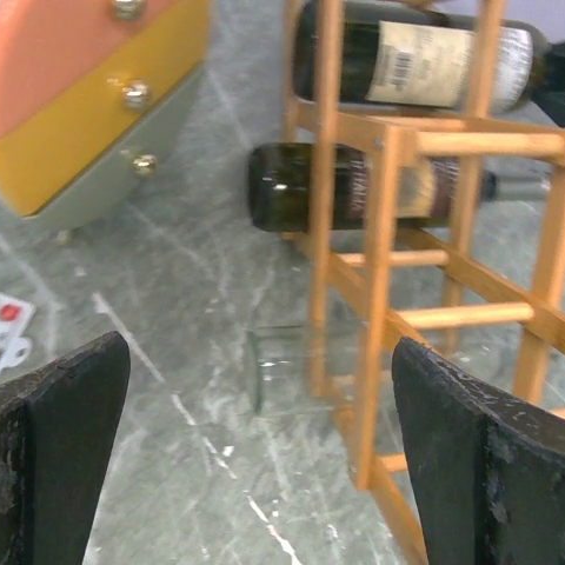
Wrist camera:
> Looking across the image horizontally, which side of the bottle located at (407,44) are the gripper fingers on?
Left
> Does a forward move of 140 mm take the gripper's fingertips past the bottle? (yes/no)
No
